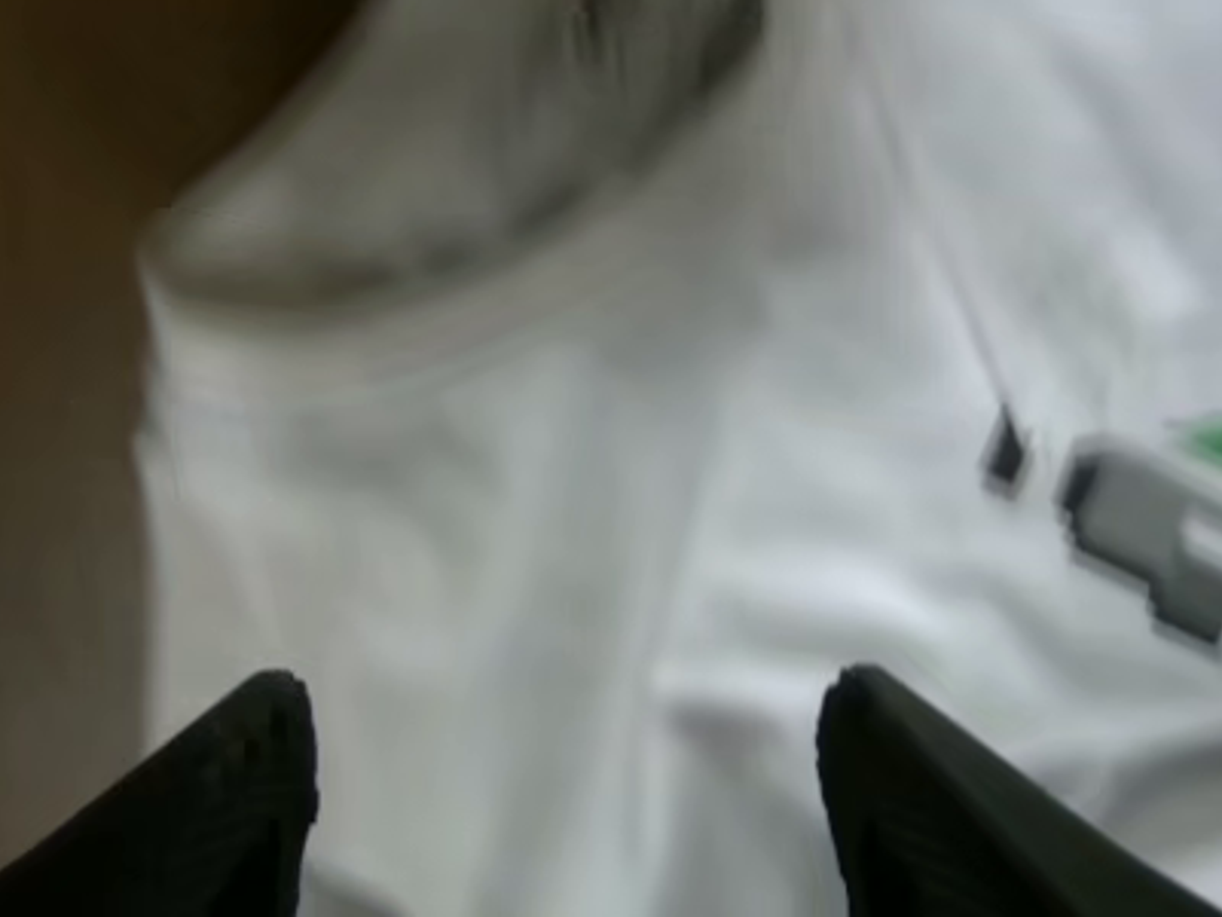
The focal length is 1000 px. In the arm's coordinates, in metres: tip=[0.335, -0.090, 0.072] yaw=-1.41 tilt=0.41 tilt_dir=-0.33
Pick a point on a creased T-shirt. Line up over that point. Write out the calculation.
Creased T-shirt: pixel (829, 117)
Where the gripper would land: (470, 513)
Gap right in the picture ≈ 0.065 m
Gap up in the picture ≈ 0.071 m
Picture right, in the arm's axes = (cos(yaw), sin(yaw)) = (cos(-1.41), sin(-1.41)) = (0.160, -0.987)
Picture up, in the arm's axes = (-sin(yaw), cos(yaw)) = (0.987, 0.160)
Move = gap right · picture right + gap up · picture up = 0.065 · (0.160, -0.987) + 0.071 · (0.987, 0.160) = (0.080, -0.053) m
New position = tip + move = (0.335, -0.090) + (0.080, -0.053) = (0.415, -0.143) m
Distance to move = √(0.080² + (-0.053)²) = 0.096 m
Lined up already (within 0.02 m)? 0.096 ≥ 0.02, so no
